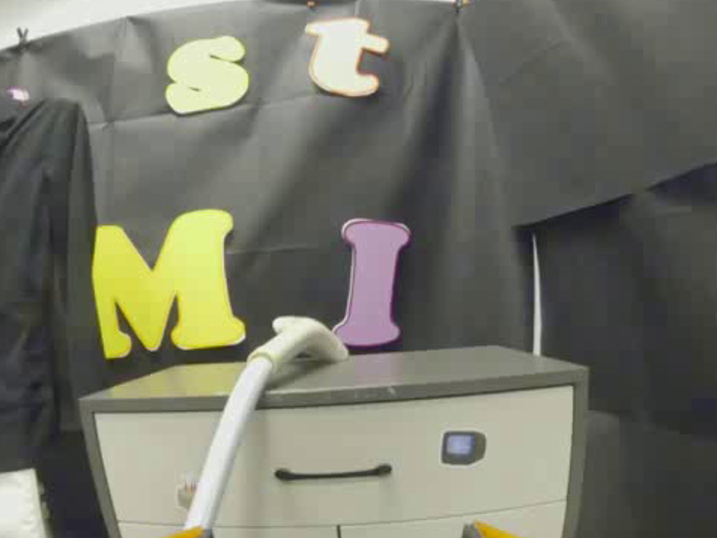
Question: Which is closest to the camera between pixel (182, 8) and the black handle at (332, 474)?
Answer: black handle at (332, 474)

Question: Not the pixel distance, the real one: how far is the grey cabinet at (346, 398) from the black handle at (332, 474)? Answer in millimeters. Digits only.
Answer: 85

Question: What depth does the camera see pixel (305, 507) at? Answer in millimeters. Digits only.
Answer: 438

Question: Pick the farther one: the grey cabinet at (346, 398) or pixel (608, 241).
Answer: pixel (608, 241)

